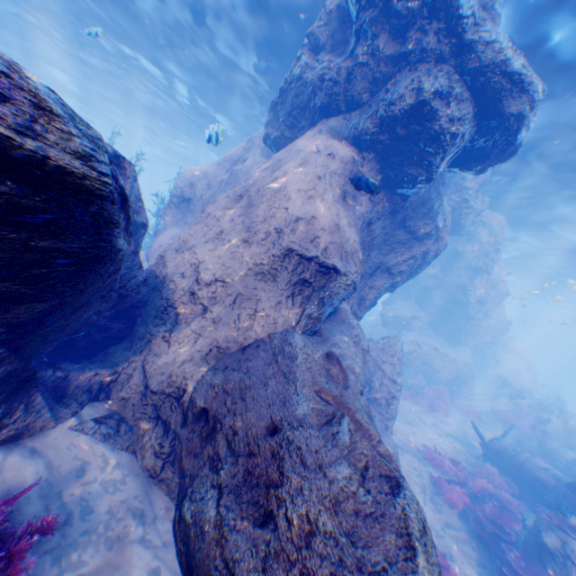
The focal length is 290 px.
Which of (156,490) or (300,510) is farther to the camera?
(156,490)

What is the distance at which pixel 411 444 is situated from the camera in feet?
41.9

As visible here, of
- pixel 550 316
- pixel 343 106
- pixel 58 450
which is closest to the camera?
pixel 58 450

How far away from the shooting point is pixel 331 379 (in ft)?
16.6

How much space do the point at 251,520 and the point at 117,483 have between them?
93.6 inches

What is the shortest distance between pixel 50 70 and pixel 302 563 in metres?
33.7

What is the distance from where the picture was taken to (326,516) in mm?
2816

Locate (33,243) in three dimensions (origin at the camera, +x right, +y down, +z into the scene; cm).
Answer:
(-217, -38, 246)

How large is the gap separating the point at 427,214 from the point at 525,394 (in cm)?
2236

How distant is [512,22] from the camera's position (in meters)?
7.61

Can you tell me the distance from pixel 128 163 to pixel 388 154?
594cm

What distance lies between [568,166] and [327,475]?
53.1 ft

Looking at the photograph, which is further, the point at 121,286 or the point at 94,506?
the point at 121,286

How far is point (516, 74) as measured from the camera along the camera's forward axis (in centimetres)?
573

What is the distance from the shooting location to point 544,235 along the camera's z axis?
1939 cm

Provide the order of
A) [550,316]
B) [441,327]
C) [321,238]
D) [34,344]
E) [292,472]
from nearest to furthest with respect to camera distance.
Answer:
[292,472], [34,344], [321,238], [441,327], [550,316]

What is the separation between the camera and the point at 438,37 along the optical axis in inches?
229

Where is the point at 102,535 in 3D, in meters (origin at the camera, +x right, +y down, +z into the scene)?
(-2.22, 2.96, 3.43)

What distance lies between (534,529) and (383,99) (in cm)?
1317

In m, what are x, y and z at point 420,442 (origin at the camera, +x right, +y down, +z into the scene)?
(6.14, 7.14, 13.33)

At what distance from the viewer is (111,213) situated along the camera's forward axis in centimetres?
245

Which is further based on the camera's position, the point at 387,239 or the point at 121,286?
the point at 387,239

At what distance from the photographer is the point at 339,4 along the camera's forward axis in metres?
7.36
